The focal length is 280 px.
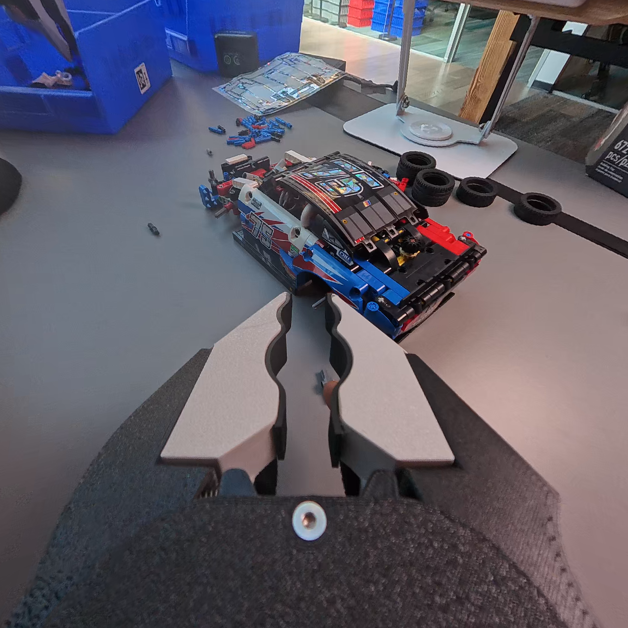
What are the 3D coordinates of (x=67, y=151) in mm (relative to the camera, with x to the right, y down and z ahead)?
(-318, -208, 370)

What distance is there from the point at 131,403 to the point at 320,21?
5.80 meters

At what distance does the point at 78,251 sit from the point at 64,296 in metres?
0.06

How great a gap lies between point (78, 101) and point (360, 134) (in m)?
0.36

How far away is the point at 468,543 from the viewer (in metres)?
0.05

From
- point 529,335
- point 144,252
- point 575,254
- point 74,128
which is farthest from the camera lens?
point 74,128

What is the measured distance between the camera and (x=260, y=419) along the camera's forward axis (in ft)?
0.23

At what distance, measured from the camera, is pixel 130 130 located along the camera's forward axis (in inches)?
16.26

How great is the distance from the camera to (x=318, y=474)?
16.1 cm

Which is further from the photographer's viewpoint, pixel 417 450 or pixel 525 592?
pixel 417 450

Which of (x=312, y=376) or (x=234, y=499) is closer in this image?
(x=234, y=499)

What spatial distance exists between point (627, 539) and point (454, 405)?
175 millimetres

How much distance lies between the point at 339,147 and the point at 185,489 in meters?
0.45

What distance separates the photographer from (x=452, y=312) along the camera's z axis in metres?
0.24

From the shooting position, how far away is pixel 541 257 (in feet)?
0.93

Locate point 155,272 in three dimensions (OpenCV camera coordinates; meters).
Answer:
(-0.139, -0.035, 0.249)

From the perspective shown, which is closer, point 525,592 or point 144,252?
point 525,592

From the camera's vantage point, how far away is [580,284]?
26.3cm

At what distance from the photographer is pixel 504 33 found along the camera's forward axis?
6.026ft

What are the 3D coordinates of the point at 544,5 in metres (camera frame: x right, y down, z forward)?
(0.211, -0.281, 0.272)

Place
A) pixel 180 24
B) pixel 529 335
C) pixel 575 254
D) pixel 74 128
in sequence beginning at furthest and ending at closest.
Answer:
pixel 180 24
pixel 74 128
pixel 575 254
pixel 529 335

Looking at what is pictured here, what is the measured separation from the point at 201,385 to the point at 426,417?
0.203ft

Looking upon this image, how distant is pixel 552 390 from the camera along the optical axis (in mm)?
199
